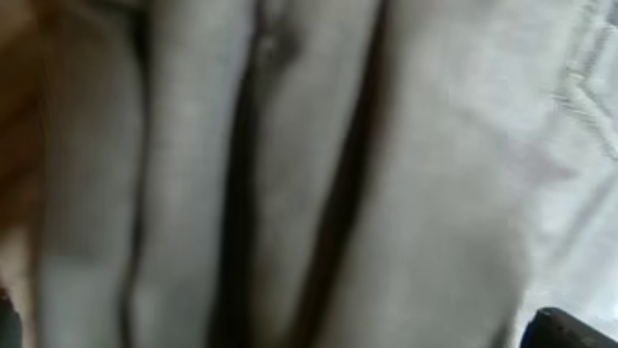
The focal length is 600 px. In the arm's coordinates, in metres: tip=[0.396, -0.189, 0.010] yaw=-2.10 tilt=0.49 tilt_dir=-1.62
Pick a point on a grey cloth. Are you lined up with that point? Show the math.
Grey cloth: at (453, 34)
Going straight down, the gripper lands at: (228, 277)
Error right in the image ≈ 0.051 m
Error up in the image ≈ 0.043 m
Image right, in the arm's axes = (cos(yaw), sin(yaw)) = (cos(-2.10), sin(-2.10)) = (-0.505, -0.863)
Image up, in the arm's axes = (-sin(yaw), cos(yaw)) = (0.863, -0.505)
Move = error right × image right + error up × image up = 0.051 × (-0.505, -0.863) + 0.043 × (0.863, -0.505) = (0.011, -0.066) m
Goal = tip + move = (0.396, -0.189) + (0.011, -0.066) = (0.407, -0.255) m
Length of the move = √(0.011² + (-0.066)²) = 0.067 m
Lined up (within 0.02 m)? 0.067 ≥ 0.02, so no
